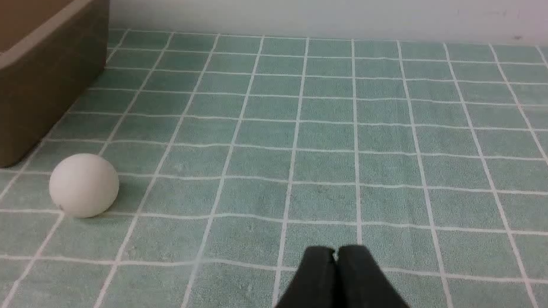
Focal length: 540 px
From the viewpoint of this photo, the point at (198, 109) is 47.3 cm away.
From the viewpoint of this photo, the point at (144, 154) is 42.0 cm away.
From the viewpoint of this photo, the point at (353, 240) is 33.8 cm away.
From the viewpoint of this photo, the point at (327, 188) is 38.1 cm away.
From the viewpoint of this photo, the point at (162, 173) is 40.0 cm away.
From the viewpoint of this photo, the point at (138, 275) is 32.4 cm away.
